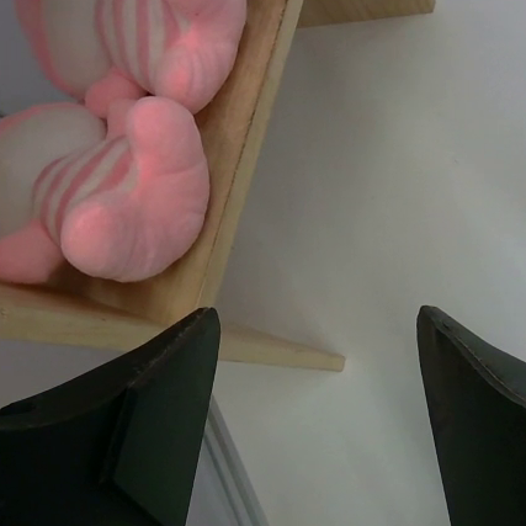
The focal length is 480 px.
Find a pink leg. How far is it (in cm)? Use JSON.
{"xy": [26, 256], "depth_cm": 26.0}
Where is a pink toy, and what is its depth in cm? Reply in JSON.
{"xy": [116, 30], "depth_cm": 28.8}
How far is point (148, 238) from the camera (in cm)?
24.6
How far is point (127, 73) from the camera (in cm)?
30.3
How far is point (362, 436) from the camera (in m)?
0.43
